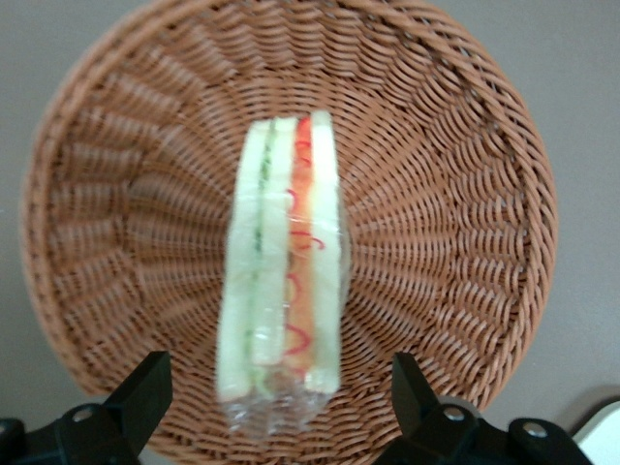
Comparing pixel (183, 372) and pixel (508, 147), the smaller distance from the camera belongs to pixel (508, 147).
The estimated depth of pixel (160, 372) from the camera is 13.8 cm.
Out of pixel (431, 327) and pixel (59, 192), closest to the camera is pixel (59, 192).
